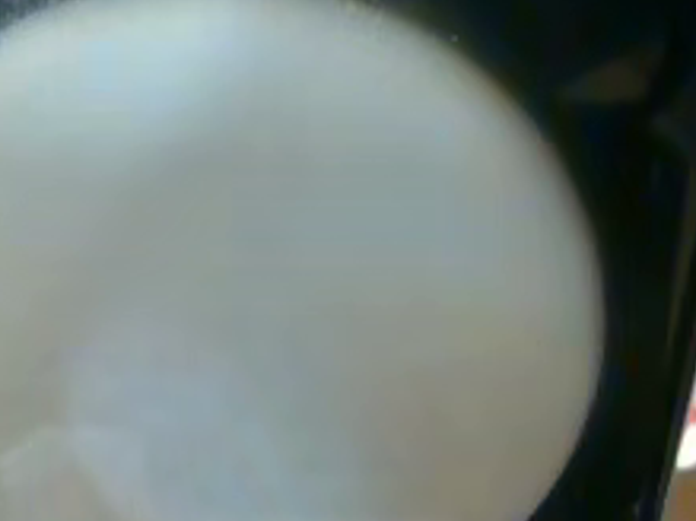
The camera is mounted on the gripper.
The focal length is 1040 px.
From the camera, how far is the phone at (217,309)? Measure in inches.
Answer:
Approximately 2.9 in
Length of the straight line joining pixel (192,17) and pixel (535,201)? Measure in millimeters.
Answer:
Approximately 26 mm
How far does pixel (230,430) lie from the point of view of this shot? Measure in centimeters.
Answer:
Approximately 7.7 cm
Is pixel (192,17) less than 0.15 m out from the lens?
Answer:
Yes
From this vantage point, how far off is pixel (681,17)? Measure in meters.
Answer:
Approximately 0.069 m
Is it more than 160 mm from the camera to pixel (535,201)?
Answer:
No
